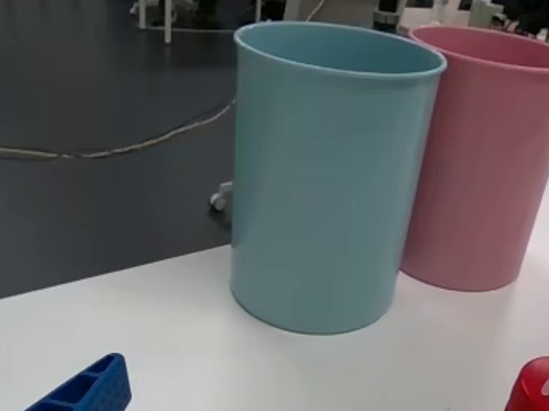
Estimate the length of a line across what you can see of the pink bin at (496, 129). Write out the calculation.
True size ≈ 26.5 cm
Opposite edges: (478, 290), (499, 32)
Size in the image = sqrt((499 - 478)^2 + (290 - 32)^2) = 259 px
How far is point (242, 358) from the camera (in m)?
0.47
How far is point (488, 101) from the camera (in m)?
0.51
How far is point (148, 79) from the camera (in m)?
4.02
